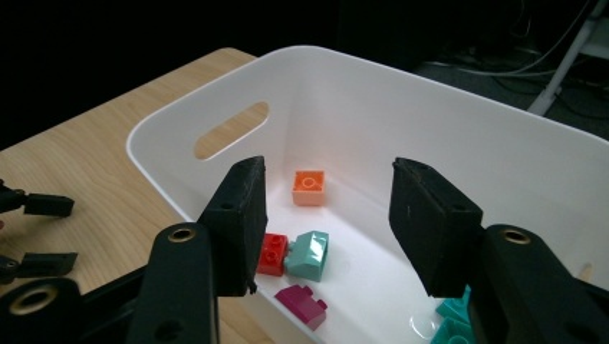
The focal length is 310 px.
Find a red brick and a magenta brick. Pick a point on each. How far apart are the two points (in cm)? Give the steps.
Red brick: at (270, 254), depth ≈ 26.7 cm
Magenta brick: at (302, 301), depth ≈ 24.2 cm
Offset in the image plane ≈ 4.1 cm
Depth offset = 26.7 - 24.2 = 2.5 cm
Total distance = √(offset in the image plane² + depth offset²) = √(4.1² + 2.5²) = 4.8 cm
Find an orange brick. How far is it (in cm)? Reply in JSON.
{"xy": [312, 188], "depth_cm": 31.8}
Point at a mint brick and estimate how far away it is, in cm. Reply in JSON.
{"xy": [309, 254], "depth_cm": 25.8}
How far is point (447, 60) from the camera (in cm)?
189.6
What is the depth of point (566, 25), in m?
1.55
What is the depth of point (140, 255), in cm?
30.8
